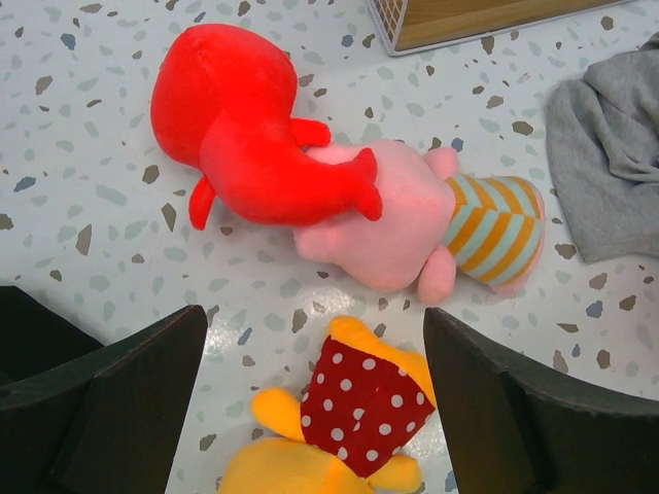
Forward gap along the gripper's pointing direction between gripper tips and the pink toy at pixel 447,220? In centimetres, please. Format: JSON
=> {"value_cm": 12.6}
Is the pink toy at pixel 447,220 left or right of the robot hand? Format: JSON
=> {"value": "right"}
